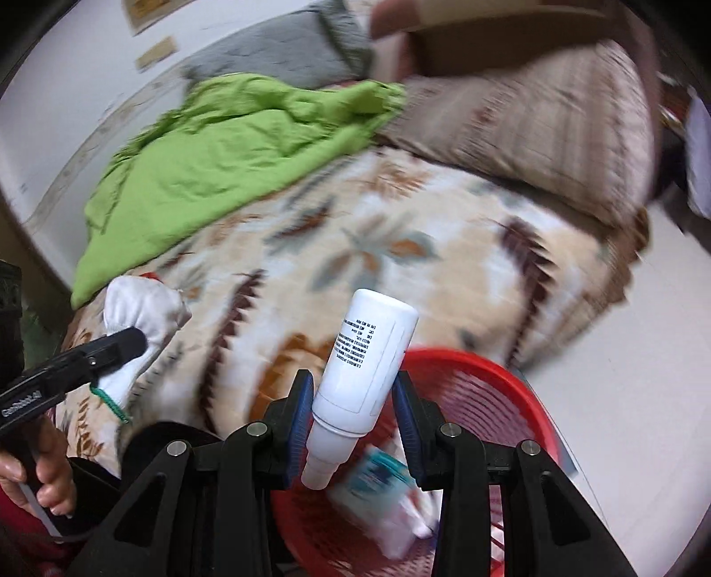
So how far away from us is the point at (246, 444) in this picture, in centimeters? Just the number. 6.9
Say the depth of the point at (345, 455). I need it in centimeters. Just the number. 11.0
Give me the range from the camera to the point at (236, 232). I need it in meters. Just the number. 0.478
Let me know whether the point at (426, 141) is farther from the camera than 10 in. yes
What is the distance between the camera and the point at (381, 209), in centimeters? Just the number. 39.0
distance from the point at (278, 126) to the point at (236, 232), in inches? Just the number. 15.6
